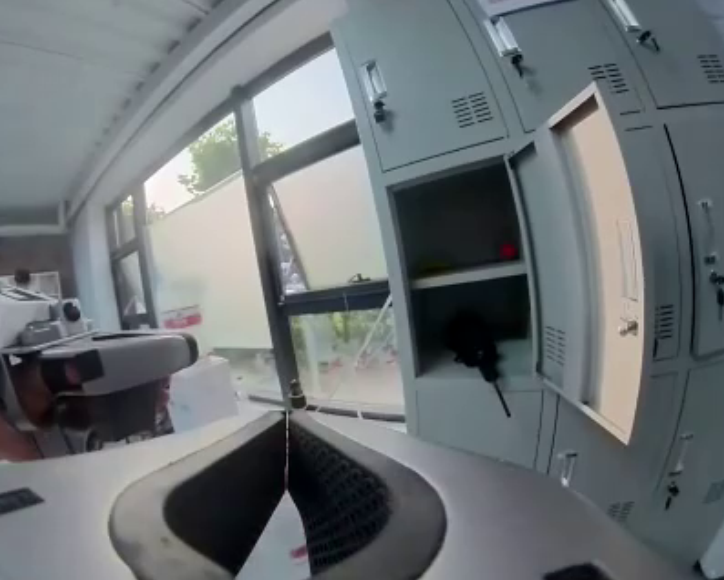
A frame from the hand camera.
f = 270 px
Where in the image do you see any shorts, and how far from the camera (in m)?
no shorts in view
Camera-to-grey locker at (445,201) range (m)? Leave out the unit.
0.91
